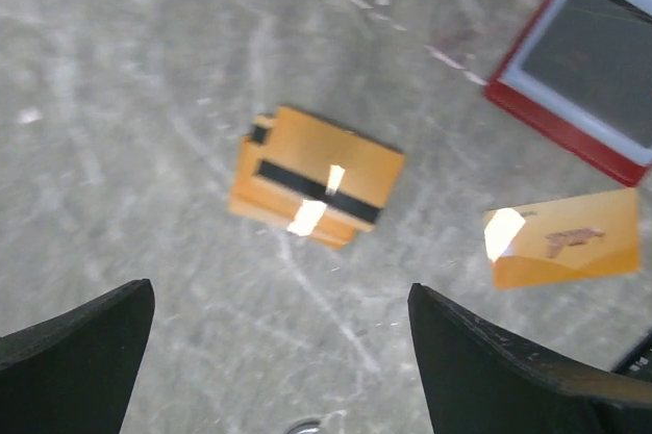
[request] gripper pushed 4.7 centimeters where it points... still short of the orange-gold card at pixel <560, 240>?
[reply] yes
